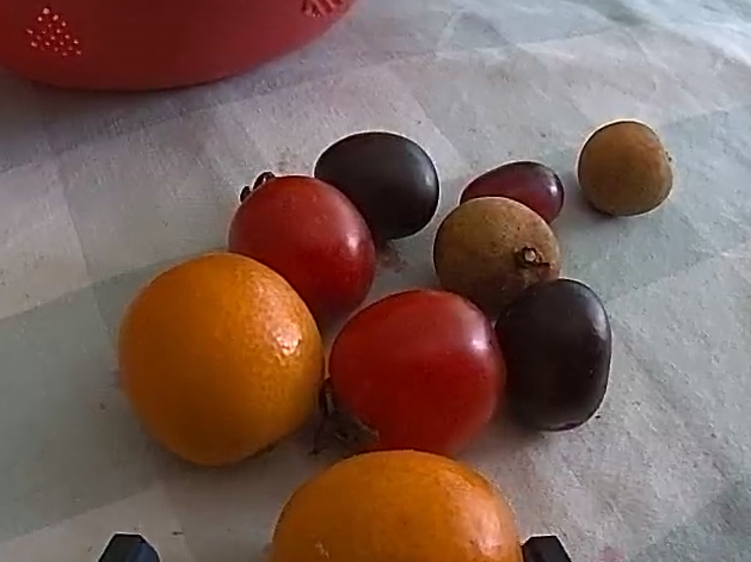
The direct distance between the orange at (399,550) and the red bowl at (166,1) works out to 14.2 cm.
The z-distance from the camera to the red bowl at (166,1) is 16.4 cm.
The real-world width of the fruit at (220,351) is close to 3.5 cm.
Of the fruit at (220,351) and the orange at (399,550), the camera is farther from the fruit.
